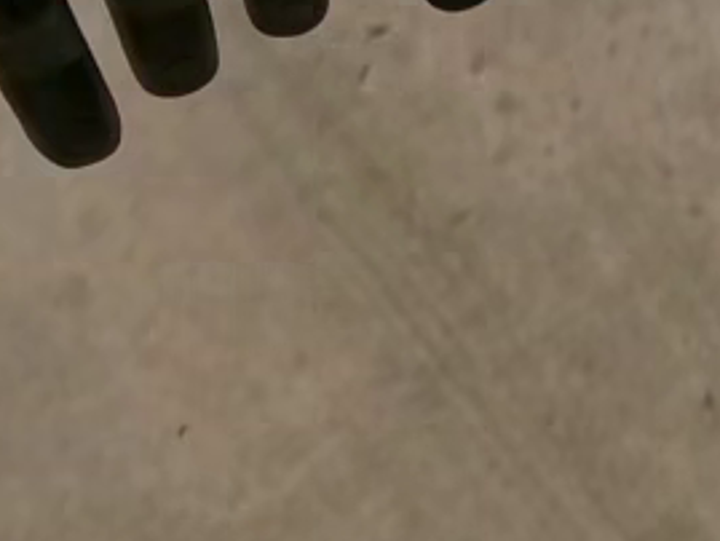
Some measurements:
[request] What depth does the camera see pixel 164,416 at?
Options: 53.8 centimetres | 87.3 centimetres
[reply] 53.8 centimetres
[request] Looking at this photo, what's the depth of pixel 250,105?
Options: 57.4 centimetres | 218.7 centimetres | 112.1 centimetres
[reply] 57.4 centimetres
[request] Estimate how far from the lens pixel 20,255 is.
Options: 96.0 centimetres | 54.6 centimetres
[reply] 54.6 centimetres
